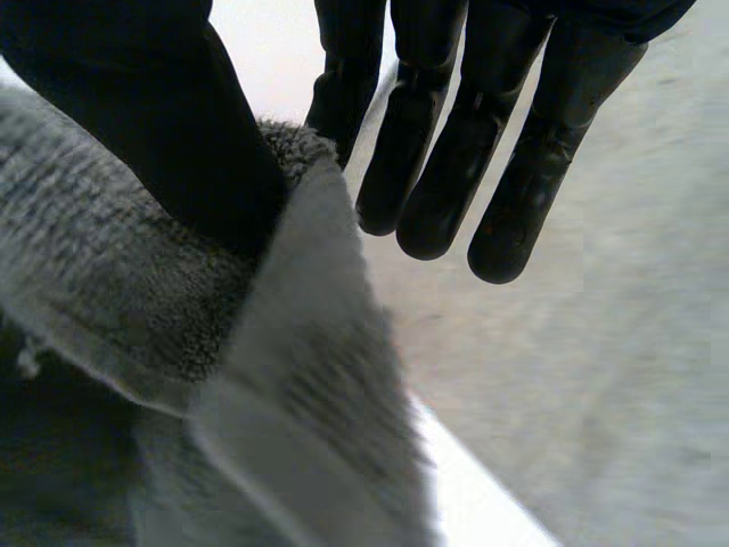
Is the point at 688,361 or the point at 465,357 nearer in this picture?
the point at 688,361

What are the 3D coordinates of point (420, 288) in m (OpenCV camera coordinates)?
(0.086, 0.027, 0.646)

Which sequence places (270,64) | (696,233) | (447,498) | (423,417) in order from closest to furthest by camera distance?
1. (447,498)
2. (696,233)
3. (423,417)
4. (270,64)

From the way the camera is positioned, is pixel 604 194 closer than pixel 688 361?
No

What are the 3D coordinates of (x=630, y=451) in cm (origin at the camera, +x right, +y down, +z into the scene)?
(26.3, 17.7, 43.3)

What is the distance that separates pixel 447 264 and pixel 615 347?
235 mm

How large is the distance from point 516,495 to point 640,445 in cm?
13.7

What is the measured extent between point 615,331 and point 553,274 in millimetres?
95

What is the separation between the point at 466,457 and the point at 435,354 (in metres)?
0.136

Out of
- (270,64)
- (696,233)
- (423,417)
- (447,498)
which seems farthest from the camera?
(270,64)

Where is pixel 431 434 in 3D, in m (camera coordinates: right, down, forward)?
(0.080, 0.187, 0.507)

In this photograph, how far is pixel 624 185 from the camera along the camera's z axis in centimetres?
51.4

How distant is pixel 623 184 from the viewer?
51.5 cm

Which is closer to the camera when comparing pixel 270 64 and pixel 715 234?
pixel 715 234

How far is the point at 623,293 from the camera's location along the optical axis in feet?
1.576

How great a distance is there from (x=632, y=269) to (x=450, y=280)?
22.0 centimetres

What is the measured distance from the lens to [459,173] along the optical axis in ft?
0.405

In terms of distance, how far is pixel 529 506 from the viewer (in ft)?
1.550

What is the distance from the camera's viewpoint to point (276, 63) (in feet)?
2.271

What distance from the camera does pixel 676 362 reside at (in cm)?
43.2

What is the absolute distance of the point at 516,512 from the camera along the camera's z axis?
45.2 cm

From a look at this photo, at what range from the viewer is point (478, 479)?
0.471 metres

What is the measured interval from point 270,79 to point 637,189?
20.77 inches
